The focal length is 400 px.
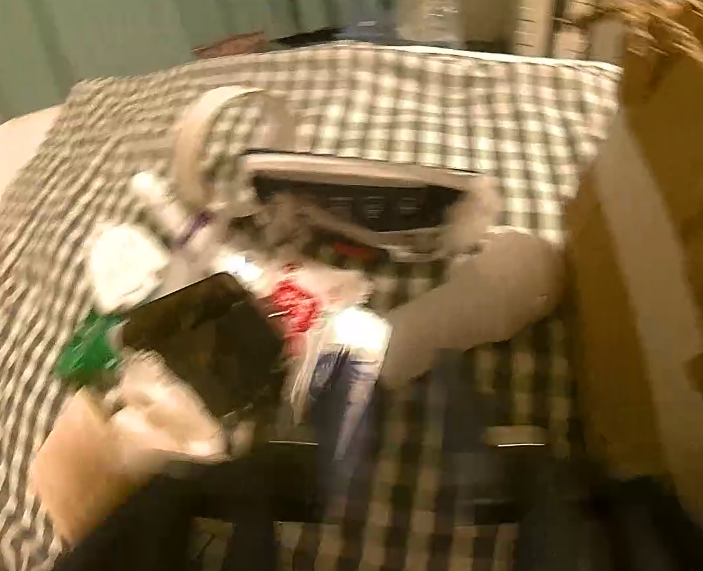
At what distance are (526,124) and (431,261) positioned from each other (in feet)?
0.446

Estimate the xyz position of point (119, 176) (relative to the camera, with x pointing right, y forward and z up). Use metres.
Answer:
(-0.211, 0.310, 0.092)

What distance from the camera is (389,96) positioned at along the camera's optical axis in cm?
28.8

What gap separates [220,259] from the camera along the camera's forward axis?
0.241 m

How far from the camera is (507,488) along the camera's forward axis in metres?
0.068

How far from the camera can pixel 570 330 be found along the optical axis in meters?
0.167

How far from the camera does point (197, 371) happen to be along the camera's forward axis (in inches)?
6.64

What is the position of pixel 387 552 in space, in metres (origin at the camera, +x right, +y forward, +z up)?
(0.012, 0.146, -0.115)

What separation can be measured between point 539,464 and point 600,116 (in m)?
0.282

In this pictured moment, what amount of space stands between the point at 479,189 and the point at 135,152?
0.996 feet

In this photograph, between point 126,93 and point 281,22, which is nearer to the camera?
point 126,93

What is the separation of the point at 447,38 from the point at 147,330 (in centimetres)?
140.8

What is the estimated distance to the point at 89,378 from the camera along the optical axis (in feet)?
0.640

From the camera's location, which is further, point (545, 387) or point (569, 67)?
point (569, 67)

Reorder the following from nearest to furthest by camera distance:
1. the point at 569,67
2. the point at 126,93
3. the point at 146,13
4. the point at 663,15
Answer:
the point at 663,15 < the point at 569,67 < the point at 126,93 < the point at 146,13

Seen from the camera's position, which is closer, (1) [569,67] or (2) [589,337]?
(2) [589,337]

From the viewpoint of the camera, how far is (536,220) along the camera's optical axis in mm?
215

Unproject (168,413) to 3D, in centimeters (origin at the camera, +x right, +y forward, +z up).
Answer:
(-7.7, 15.0, -5.4)

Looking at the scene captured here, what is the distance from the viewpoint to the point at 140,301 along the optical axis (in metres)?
0.202

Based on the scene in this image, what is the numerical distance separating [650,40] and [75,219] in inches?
15.28

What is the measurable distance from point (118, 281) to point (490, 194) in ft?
0.642

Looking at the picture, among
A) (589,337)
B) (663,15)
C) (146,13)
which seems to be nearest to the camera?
(663,15)

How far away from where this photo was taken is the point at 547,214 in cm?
21.5
